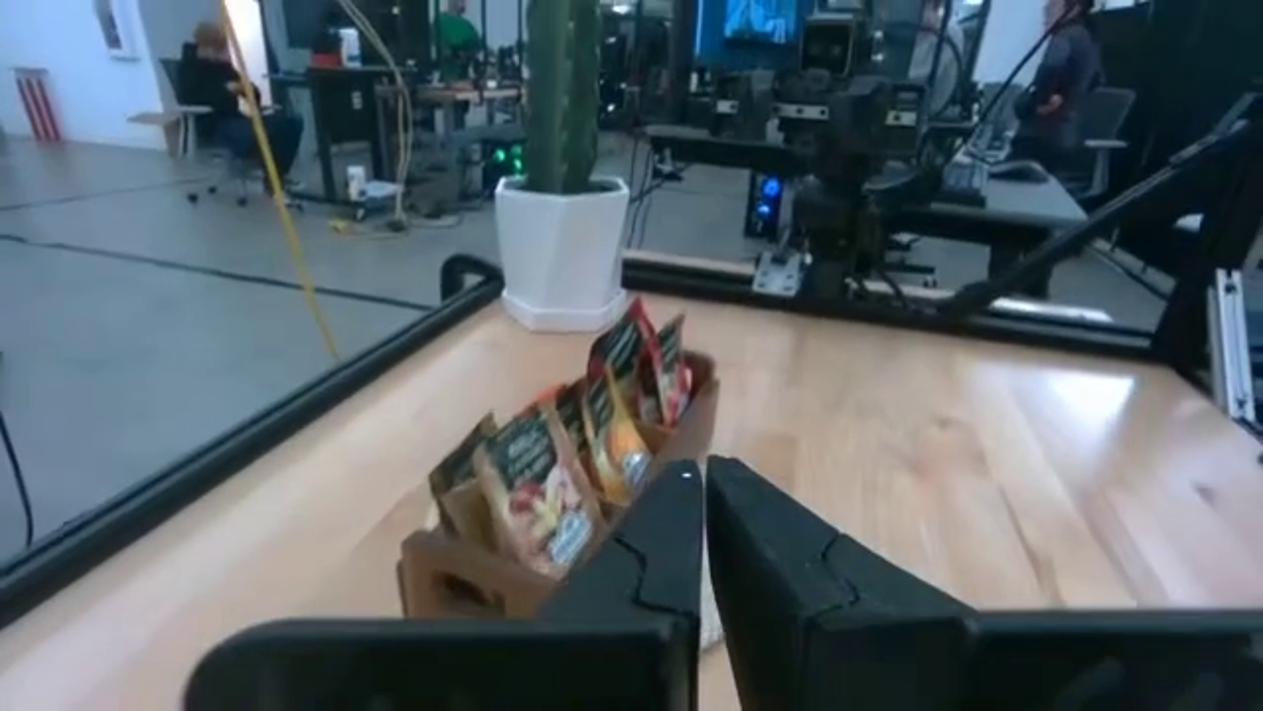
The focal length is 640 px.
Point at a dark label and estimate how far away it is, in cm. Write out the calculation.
Pixel: (523, 453)
Endpoints: (511, 423), (542, 485)
Apparent size = sqrt((542 - 511)^2 + (485 - 423)^2) = 69 px
Real size: about 3.1 cm
Depth = focal length * real size / apparent size = 640 * 3.1 / 69 = 28.8 cm
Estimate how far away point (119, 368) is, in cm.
227.2
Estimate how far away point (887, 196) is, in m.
0.726
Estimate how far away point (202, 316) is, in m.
2.730
